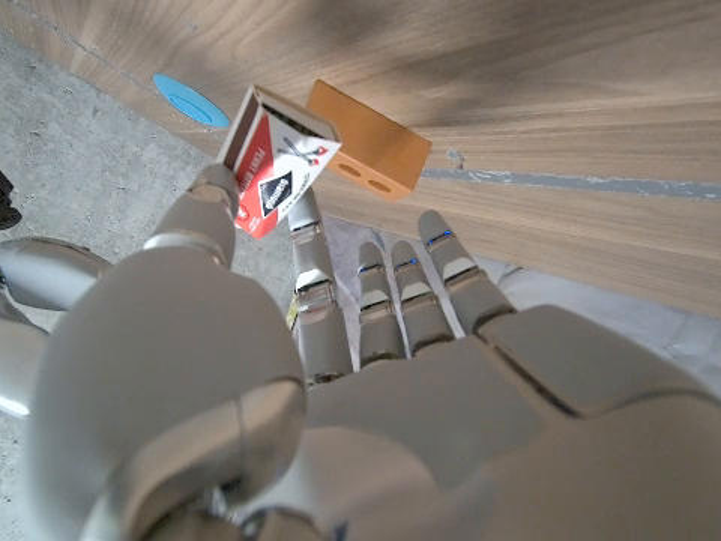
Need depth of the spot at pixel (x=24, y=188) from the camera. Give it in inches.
21.4

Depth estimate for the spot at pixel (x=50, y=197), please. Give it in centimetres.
56.8

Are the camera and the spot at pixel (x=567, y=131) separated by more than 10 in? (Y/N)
N

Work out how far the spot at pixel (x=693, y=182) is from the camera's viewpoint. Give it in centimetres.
19.8

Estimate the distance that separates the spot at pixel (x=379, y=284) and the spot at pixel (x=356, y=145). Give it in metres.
0.143

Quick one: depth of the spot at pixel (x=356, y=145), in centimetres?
25.9

